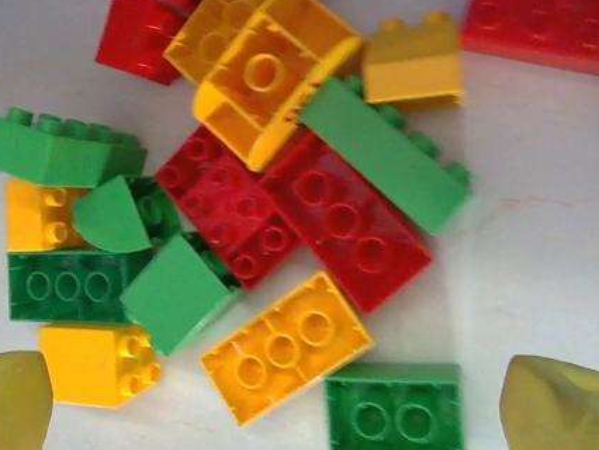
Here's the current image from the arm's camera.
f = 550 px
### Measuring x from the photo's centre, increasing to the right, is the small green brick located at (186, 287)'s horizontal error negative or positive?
negative

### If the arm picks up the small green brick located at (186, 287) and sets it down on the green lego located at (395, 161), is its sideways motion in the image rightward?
yes

